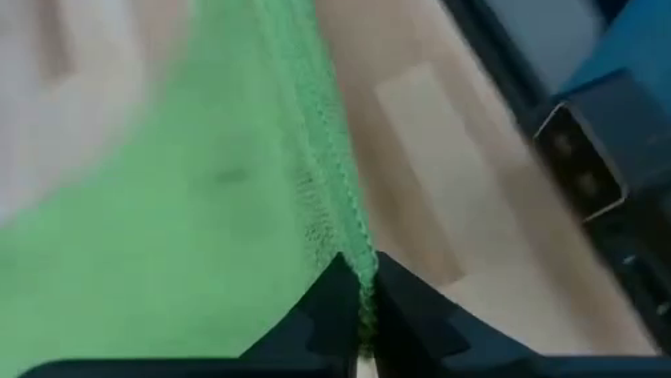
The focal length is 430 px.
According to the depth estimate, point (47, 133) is 278 mm from the camera.
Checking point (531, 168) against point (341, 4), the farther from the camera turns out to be point (341, 4).
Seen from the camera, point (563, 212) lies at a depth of 198 mm.
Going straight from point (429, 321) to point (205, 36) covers 253 mm.
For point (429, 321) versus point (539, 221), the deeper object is point (539, 221).
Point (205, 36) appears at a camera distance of 270 mm.
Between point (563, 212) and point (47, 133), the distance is 309 mm.
